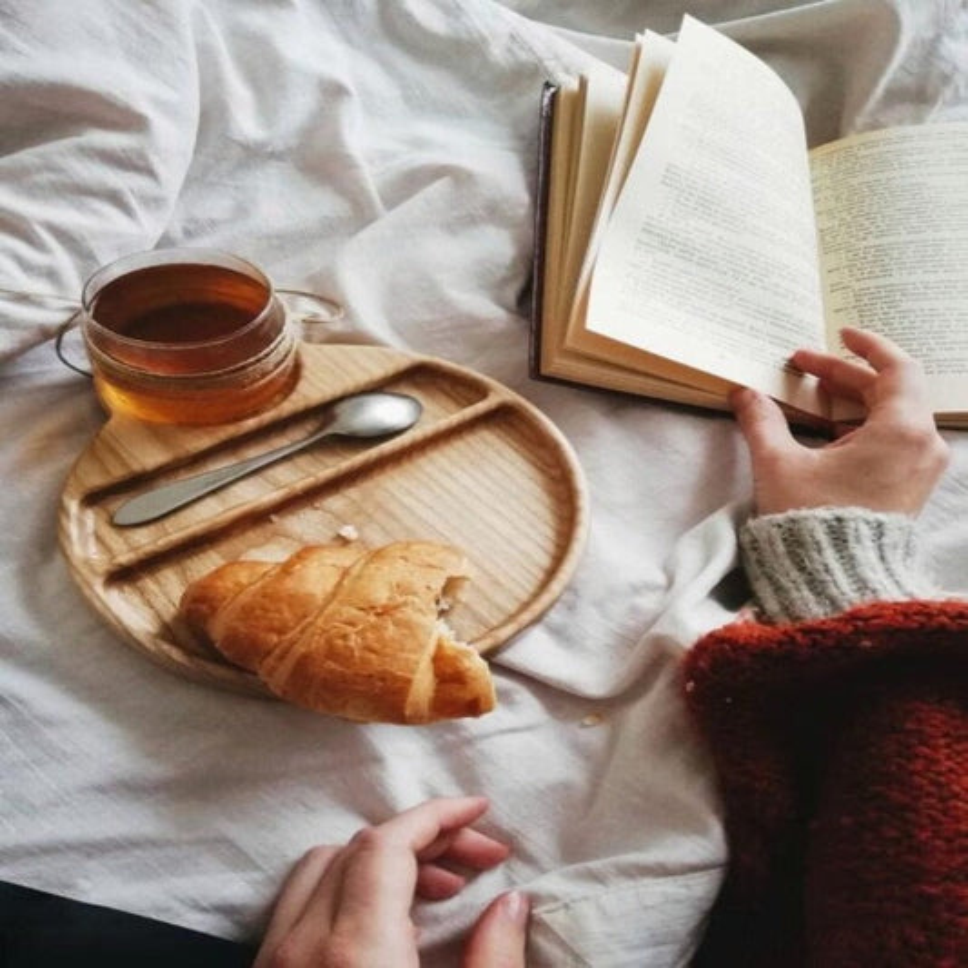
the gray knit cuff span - 7.6cm
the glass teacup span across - 10.1cm
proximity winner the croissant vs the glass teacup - The croissant
